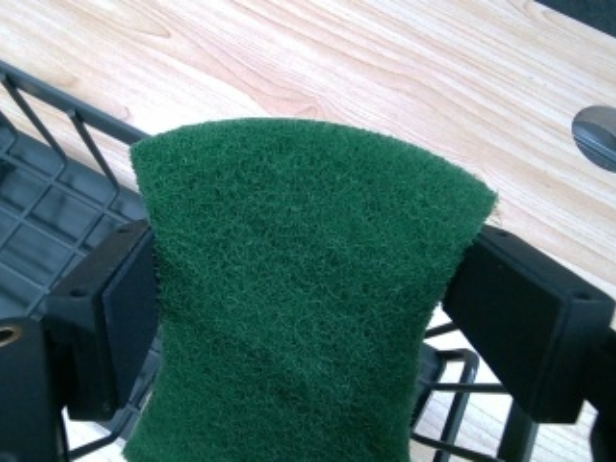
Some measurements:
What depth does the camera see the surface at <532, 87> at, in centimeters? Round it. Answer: The depth is 28 cm.
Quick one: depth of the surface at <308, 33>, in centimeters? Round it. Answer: Maybe 28 cm.
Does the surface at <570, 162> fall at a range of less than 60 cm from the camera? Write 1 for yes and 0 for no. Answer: 1
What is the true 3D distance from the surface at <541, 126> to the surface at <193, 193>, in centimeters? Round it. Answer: Just about 27 cm.
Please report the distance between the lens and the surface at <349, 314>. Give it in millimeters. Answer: Approximately 74 mm.
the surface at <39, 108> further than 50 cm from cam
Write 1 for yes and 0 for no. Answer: 0
